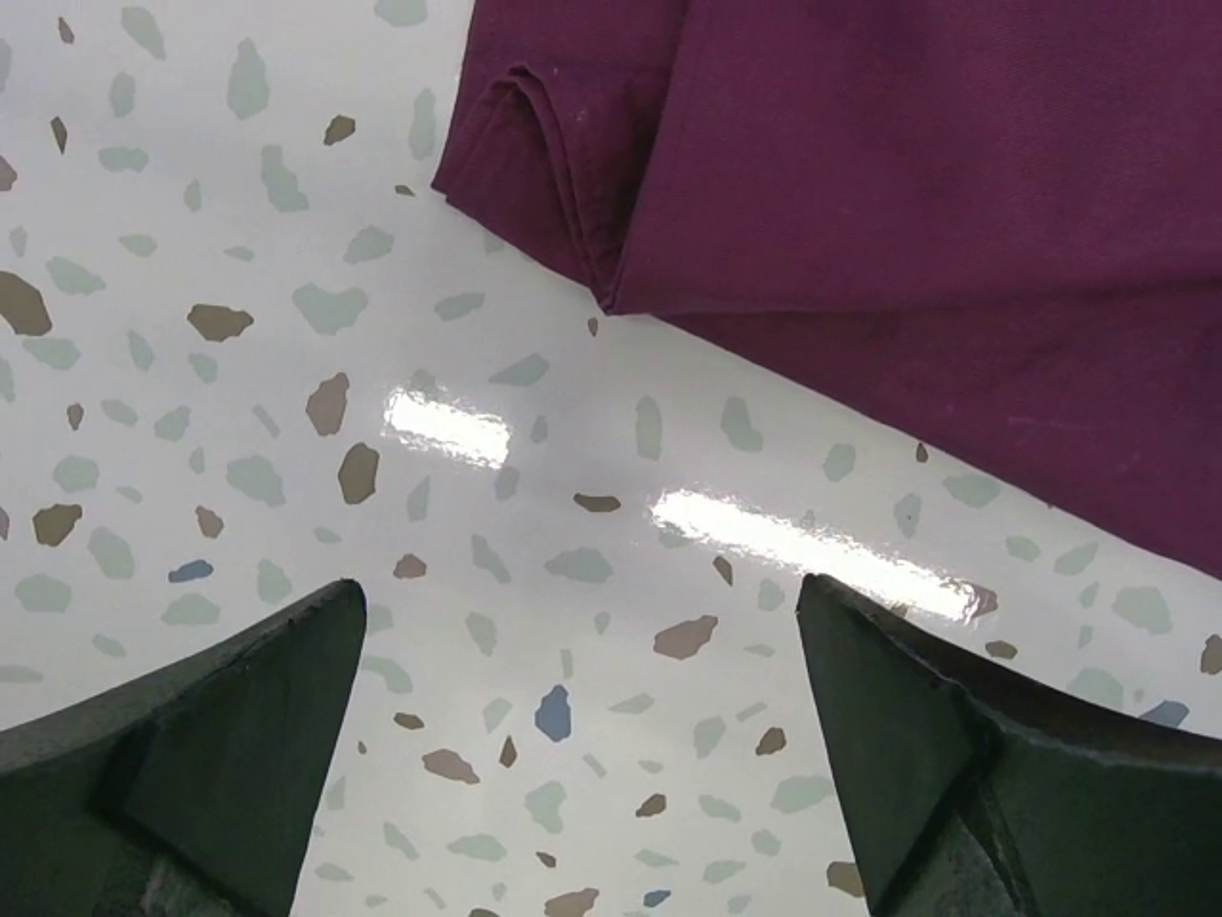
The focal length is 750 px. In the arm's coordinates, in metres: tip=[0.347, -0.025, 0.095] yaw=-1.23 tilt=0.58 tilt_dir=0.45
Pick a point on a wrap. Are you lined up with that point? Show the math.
Wrap: at (573, 213)
Where the gripper would land: (612, 474)
Error right in the image ≈ -0.008 m
Error up in the image ≈ 0.075 m
Image right, in the arm's axes = (cos(yaw), sin(yaw)) = (cos(-1.23), sin(-1.23)) = (0.334, -0.942)
Image up, in the arm's axes = (-sin(yaw), cos(yaw)) = (0.942, 0.334)
Move = error right · image right + error up · image up = -0.008 · (0.334, -0.942) + 0.075 · (0.942, 0.334) = (0.068, 0.033) m
Goal = tip + move = (0.347, -0.025) + (0.068, 0.033) = (0.415, 0.008) m
Distance to move = √(0.068² + 0.033²) = 0.076 m
Lined up (within 0.02 m)? 0.076 ≥ 0.02, so no
